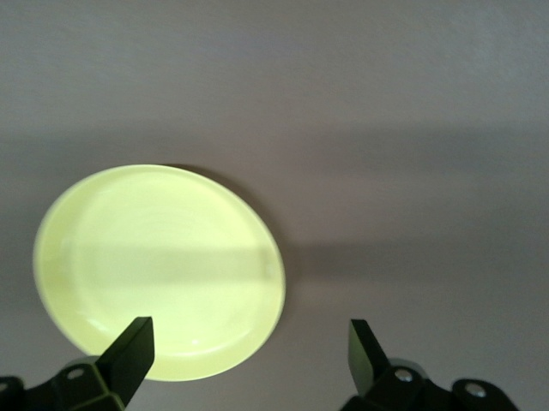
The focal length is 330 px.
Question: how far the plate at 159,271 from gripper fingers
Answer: 12.7 cm

